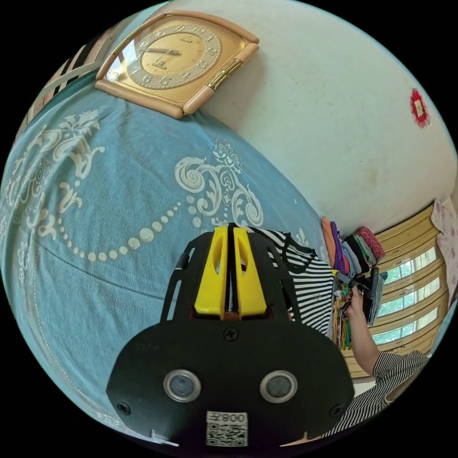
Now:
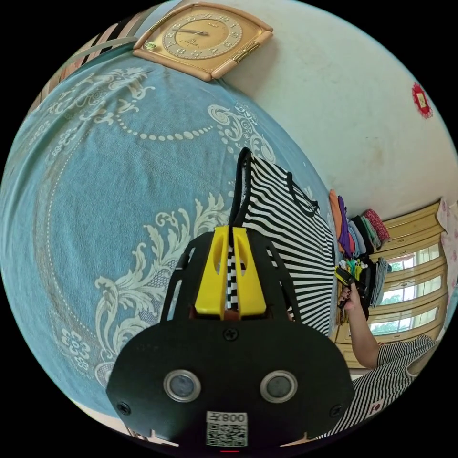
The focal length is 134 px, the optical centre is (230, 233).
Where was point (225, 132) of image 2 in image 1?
[198, 205]
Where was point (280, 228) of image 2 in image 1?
hidden
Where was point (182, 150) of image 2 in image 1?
[141, 265]
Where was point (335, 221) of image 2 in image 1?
[328, 250]
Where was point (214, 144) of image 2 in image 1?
[182, 236]
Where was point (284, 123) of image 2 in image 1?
[272, 156]
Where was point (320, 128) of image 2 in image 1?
[311, 158]
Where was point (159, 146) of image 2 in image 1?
[113, 270]
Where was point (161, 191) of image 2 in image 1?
[131, 330]
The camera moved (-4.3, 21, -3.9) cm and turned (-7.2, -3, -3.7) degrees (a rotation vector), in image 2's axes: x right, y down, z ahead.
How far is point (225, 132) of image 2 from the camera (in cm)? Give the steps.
In image 1: (198, 205)
Lens distortion: too large to triangulate
Estimated depth ≈ 36.5 cm
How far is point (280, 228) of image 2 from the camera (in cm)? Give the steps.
In image 1: hidden, so can't triangulate
Estimated depth ≈ 41.1 cm
